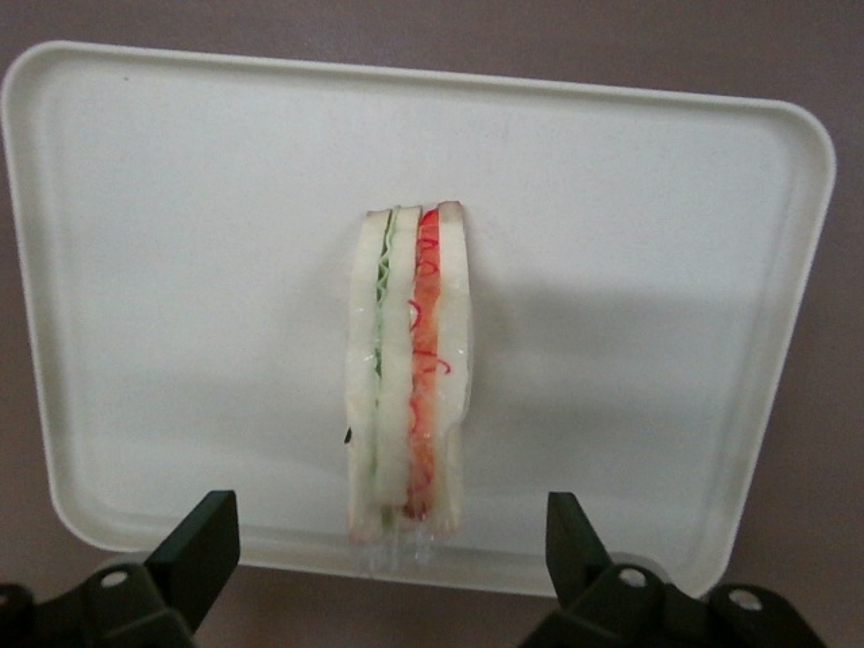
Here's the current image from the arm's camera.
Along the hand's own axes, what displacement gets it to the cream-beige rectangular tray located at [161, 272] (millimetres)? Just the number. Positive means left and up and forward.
(127, 64, 116)
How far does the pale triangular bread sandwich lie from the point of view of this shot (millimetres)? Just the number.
197
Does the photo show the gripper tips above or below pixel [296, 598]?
above
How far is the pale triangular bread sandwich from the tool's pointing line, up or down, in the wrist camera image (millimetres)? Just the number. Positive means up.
32
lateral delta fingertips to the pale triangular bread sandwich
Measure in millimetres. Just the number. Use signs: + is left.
-3
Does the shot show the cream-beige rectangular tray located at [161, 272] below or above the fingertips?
above
